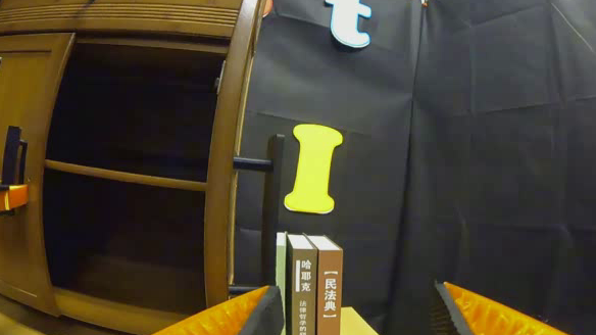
From this vantage point, how far off is the spot at pixel column 171, row 176? Roughly is fine.

79 cm.

From this vantage point, how far off is the spot at pixel column 576, row 147? Roughly is fine.

56 cm.

From this vantage point, how far off is the spot at pixel column 143, row 269? Roughly is fine.

78 cm.

From this vantage point, how far off is the spot at pixel column 425, row 19? Roughly is fine.

117 cm.

From this vantage point, how far off is the spot at pixel column 214, row 54? Roughly is fine.

47 cm.

From this vantage point, how far off is the spot at pixel column 363, row 289? Roughly is fine.

112 cm.

